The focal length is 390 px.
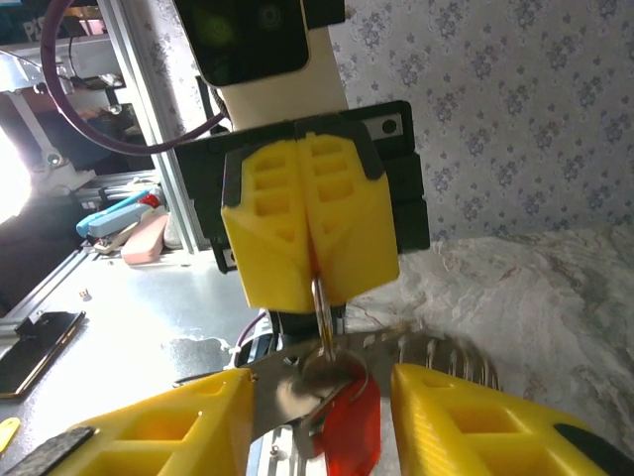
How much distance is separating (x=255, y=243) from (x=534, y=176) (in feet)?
2.41

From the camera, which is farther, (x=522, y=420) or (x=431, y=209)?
(x=431, y=209)

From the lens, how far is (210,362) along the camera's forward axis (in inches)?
20.45

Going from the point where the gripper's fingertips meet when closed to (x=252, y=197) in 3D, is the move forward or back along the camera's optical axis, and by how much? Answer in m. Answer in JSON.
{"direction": "forward", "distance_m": 0.023}

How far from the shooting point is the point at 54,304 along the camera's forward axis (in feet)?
2.23

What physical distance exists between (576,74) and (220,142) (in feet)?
2.24

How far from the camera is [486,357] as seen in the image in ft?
1.54

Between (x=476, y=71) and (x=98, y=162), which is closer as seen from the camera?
(x=476, y=71)

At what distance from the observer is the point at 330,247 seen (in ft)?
0.32

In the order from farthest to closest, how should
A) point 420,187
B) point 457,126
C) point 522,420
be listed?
point 457,126 > point 420,187 > point 522,420

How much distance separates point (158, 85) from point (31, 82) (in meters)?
0.33

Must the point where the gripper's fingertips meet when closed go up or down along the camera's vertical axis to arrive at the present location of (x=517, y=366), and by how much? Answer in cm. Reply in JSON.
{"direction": "down", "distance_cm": 11.6}

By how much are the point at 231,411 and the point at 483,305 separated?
21.40 inches

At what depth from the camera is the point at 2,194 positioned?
56.5 cm

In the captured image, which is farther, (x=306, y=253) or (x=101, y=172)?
(x=101, y=172)

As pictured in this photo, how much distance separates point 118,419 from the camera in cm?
6.7

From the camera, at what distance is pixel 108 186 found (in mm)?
1125

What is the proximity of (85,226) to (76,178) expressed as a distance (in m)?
0.40

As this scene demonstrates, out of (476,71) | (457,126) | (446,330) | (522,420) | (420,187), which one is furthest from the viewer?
(457,126)

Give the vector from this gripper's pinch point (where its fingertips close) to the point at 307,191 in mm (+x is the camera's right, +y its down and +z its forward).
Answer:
(-4, -49, 21)

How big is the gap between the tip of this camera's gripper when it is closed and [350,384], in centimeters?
1.3

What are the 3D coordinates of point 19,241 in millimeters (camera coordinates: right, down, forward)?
(-893, 9, 1143)

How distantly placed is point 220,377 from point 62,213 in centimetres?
127.9

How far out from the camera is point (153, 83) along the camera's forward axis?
0.63 meters

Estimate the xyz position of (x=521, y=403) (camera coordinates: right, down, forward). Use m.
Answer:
(0.038, 0.031, 0.072)

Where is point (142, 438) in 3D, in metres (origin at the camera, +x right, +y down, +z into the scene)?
(-0.031, 0.035, 0.067)

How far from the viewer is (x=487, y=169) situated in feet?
2.29
